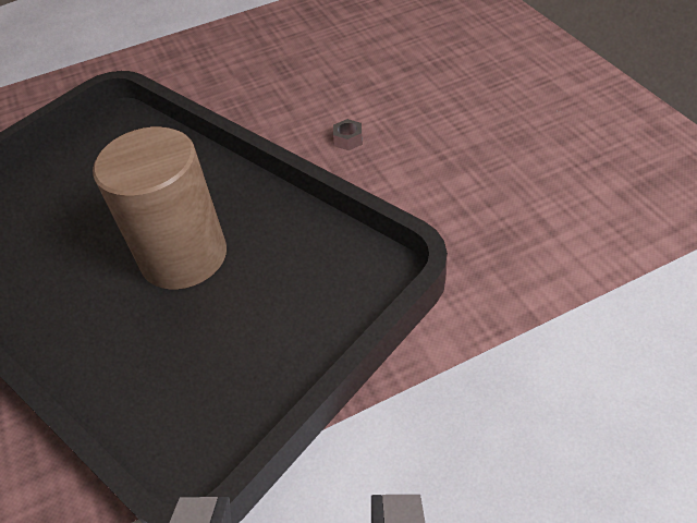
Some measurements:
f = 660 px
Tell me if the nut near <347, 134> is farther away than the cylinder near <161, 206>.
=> Yes
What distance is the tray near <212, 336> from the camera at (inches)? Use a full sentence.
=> The camera sees the tray near <212, 336> at a depth of 9.2 inches.
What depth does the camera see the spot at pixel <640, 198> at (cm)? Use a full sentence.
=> From where the picture was taken, the spot at pixel <640, 198> is about 26.4 centimeters away.
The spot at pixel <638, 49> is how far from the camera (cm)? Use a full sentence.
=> The range from the camera to the spot at pixel <638, 49> is 176.4 centimeters.
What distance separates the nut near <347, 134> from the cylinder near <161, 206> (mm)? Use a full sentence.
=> The estimated distance from the cylinder near <161, 206> to the nut near <347, 134> is 115 millimeters.
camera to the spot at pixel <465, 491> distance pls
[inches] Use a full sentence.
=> The spot at pixel <465, 491> is at a depth of 7.6 inches.
